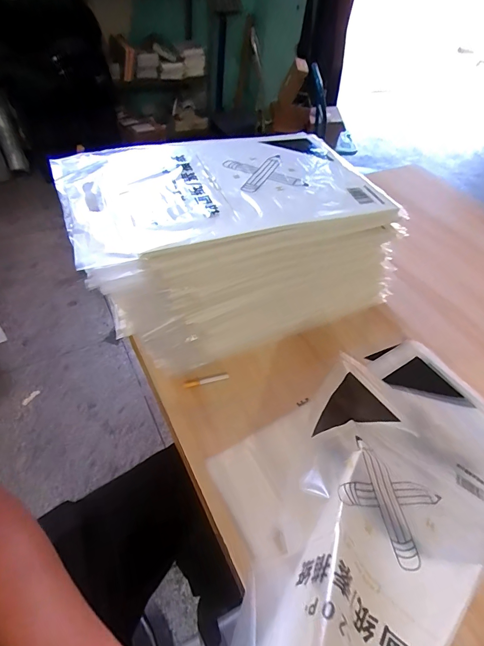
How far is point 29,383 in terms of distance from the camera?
56.59 inches

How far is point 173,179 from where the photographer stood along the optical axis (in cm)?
57.9

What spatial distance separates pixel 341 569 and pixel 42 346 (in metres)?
1.58

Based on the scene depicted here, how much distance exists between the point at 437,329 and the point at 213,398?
1.624 ft

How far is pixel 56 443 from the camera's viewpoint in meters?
1.31

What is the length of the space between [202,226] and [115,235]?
11.7 cm

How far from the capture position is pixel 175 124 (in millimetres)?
2393

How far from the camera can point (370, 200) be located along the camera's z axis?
582 millimetres

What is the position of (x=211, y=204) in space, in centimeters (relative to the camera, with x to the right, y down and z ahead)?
(-4.5, -17.7, 52.9)

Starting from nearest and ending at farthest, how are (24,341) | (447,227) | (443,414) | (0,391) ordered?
1. (443,414)
2. (447,227)
3. (0,391)
4. (24,341)

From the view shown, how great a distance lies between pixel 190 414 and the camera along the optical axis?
23.26 inches

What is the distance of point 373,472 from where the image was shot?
0.43 m

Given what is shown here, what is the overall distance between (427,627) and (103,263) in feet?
1.70

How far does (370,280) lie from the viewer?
0.68 m

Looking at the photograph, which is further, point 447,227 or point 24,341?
point 24,341

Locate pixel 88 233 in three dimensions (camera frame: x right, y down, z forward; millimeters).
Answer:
(-205, -119, 472)

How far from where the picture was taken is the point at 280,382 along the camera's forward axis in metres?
0.66

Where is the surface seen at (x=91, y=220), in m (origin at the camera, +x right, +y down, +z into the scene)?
(-0.210, -0.143, 0.494)

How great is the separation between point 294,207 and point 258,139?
9.45 inches

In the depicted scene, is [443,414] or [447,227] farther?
[447,227]

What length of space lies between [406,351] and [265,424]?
12.85 inches

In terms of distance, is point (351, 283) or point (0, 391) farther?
point (0, 391)

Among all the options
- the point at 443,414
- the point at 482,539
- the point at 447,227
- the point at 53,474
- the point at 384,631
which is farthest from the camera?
the point at 53,474
